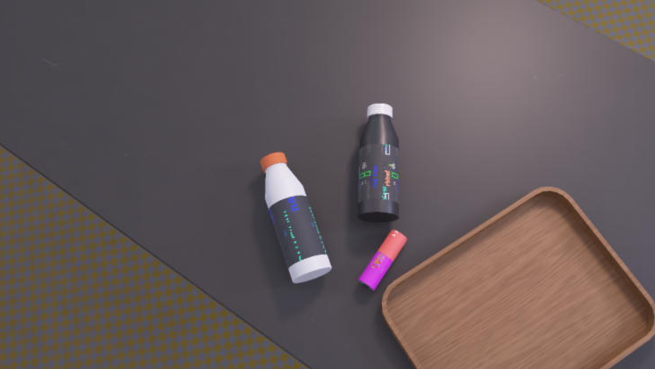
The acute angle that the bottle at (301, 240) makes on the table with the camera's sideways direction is 71 deg.
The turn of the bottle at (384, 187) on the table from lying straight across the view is 88 deg.
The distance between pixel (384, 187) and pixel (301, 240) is 11 centimeters.
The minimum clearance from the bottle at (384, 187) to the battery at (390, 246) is 1 centimeter.
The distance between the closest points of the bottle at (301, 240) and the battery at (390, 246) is 3 centimeters.
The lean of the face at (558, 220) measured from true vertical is 90 deg.
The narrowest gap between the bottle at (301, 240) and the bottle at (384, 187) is 5 centimeters.
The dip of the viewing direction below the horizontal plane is 72 deg.
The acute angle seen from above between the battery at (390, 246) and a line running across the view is 55 deg.
